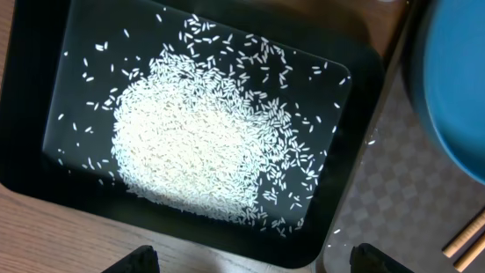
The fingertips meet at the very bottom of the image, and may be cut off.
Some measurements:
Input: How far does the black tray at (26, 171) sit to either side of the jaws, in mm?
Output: Compared with the fingertips, the black tray at (26, 171) sits off to the side by 192 mm to the left.
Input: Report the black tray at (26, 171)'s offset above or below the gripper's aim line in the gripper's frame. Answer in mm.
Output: The gripper's vertical error to the black tray at (26, 171), expressed in its own frame, is 43 mm down.
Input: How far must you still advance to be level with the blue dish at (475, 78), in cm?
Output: In the pointing direction, the distance still to close between the jaws and the blue dish at (475, 78) is 19 cm.
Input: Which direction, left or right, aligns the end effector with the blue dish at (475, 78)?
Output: Compared with the jaws, the blue dish at (475, 78) is off to the right.
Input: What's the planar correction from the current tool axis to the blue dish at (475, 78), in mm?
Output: In the gripper frame, pointing the fingers straight at the blue dish at (475, 78) calls for a shift of 200 mm to the right and 26 mm up.
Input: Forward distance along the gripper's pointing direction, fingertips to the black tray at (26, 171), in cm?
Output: The axial distance from the jaws to the black tray at (26, 171) is 14 cm.
